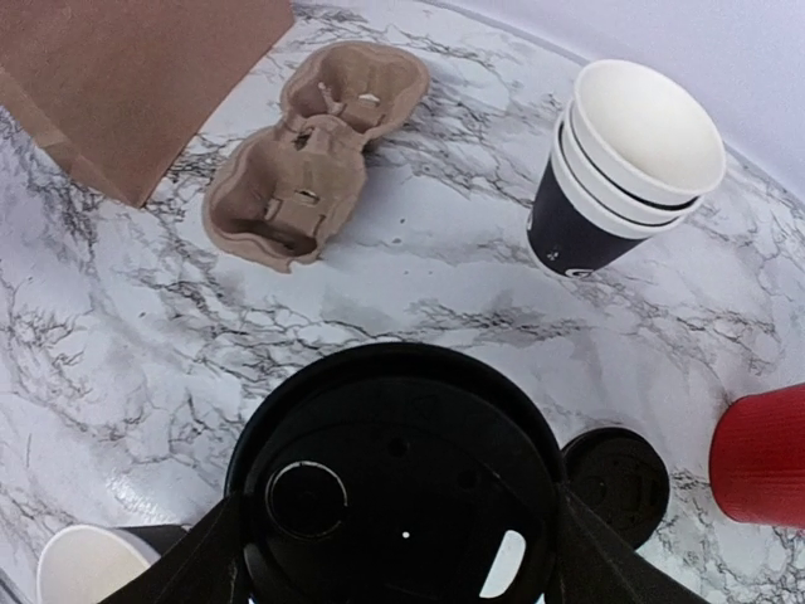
With depth held fixed, what translation aligns the gripper with the top cup seen at (642, 128)? (Unit: cm) -> The move is 14.2 centimetres right and 8.4 centimetres up.
Tool tip moves 20 centimetres along its heading. Still short of the top cup seen at (642, 128) afterwards? (Y/N) -> N
Of the red cup seen at (759, 441) and the lid seen at (386, 471), which do my fingertips lie closer to? -> The lid sits closer.
